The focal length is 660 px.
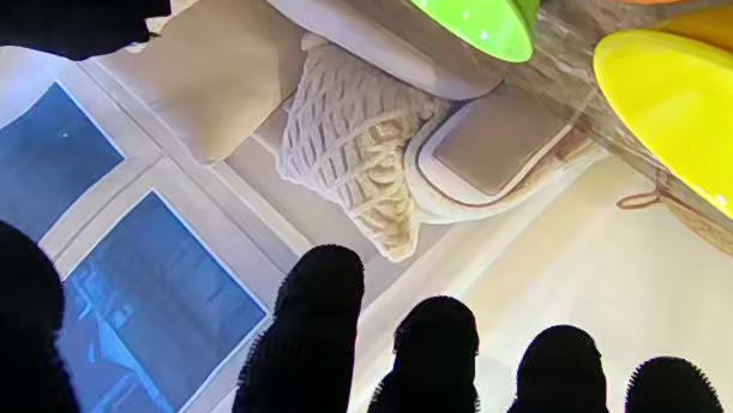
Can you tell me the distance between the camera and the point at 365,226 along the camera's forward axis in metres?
0.624

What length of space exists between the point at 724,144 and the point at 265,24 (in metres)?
0.614

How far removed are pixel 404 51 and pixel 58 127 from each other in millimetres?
439

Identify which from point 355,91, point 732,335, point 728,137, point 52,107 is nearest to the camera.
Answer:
point 728,137

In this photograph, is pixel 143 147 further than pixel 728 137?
Yes

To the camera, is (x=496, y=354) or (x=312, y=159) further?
(x=312, y=159)

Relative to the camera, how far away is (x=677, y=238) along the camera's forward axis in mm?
547

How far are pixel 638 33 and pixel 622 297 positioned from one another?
0.369m

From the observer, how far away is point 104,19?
0.264 m

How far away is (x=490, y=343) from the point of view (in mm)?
545

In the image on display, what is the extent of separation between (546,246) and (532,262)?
0.019 metres

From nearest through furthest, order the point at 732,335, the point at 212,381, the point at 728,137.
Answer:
the point at 728,137, the point at 732,335, the point at 212,381

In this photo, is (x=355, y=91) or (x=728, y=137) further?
(x=355, y=91)

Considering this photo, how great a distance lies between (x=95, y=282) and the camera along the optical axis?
0.687 meters

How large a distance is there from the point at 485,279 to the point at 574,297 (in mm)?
74

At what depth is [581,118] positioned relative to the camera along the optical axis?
1.822ft

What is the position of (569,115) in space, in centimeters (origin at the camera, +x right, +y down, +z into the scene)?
(17.6, -7.9, 57.2)

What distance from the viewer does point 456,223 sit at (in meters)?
0.597

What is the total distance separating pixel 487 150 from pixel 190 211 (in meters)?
0.315

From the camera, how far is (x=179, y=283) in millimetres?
659

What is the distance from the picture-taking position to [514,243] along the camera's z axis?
0.578 metres

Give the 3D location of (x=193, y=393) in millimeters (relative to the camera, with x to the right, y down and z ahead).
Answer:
(-161, 173, 609)

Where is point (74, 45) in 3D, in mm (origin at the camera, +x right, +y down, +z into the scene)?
(-119, -66, 264)
